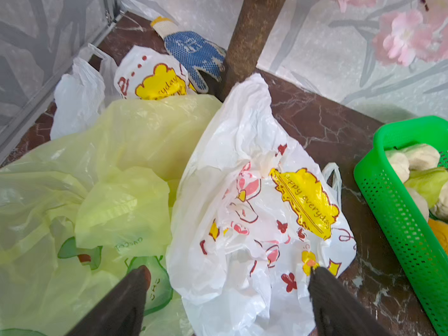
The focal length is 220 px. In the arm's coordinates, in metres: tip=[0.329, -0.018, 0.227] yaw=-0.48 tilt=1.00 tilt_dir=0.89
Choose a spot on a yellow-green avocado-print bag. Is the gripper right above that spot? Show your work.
Yellow-green avocado-print bag: pixel (121, 139)
Spot straight below the gripper: (191, 281)
Offset right in the picture ≈ -0.078 m
Offset up in the picture ≈ 0.113 m
Picture right, in the arm's axes = (cos(yaw), sin(yaw)) = (cos(-0.48), sin(-0.48)) = (0.887, -0.462)
Picture up, in the arm's axes = (-sin(yaw), cos(yaw)) = (0.462, 0.887)
Move = offset right × picture right + offset up × picture up = -0.078 × (0.887, -0.462) + 0.113 × (0.462, 0.887) = (-0.017, 0.136) m
Goal = tip + move = (0.329, -0.018) + (-0.017, 0.136) = (0.312, 0.118) m
Distance to move = √((-0.017)² + 0.136²) = 0.137 m
Lined up (within 0.02 m)? 0.137 ≥ 0.02, so no
